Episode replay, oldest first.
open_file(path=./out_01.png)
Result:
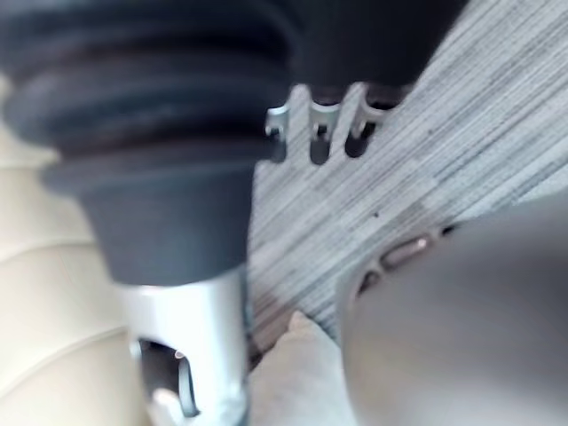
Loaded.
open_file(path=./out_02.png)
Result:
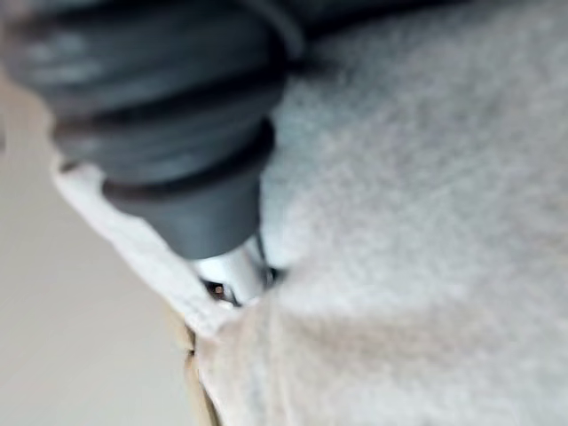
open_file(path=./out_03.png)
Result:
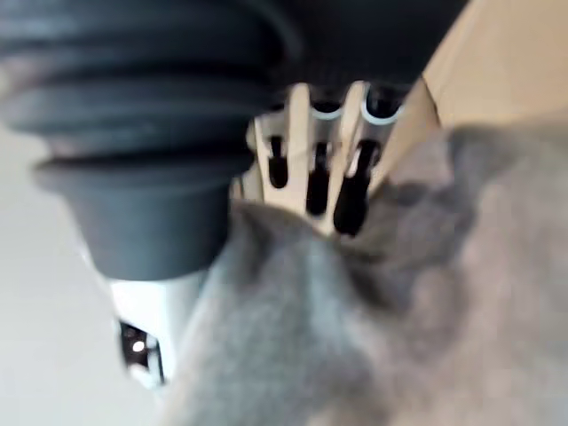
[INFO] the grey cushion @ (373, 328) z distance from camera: 0.077 m.
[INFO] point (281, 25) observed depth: 0.055 m.
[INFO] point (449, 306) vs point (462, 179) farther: Point (462, 179).
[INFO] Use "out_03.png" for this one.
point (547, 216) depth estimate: 0.107 m.
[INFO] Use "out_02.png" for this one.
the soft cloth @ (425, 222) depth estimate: 0.065 m.
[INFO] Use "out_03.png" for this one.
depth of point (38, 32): 0.047 m.
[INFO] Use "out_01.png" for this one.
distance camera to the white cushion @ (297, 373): 0.439 m.
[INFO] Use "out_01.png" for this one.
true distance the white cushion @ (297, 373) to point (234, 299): 0.434 m.
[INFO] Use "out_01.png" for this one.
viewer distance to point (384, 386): 0.068 m.
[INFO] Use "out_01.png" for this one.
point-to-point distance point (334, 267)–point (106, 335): 0.418 m.
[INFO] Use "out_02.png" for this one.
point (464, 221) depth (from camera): 0.062 m.
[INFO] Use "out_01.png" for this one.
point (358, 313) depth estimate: 0.112 m.
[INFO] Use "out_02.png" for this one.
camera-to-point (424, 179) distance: 0.064 m.
